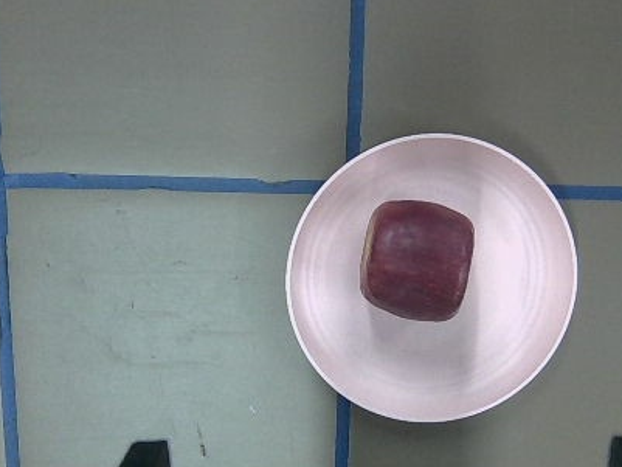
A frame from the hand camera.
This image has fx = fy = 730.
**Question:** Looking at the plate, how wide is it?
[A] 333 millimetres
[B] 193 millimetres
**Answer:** [B] 193 millimetres

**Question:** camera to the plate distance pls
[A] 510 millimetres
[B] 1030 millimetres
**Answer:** [A] 510 millimetres

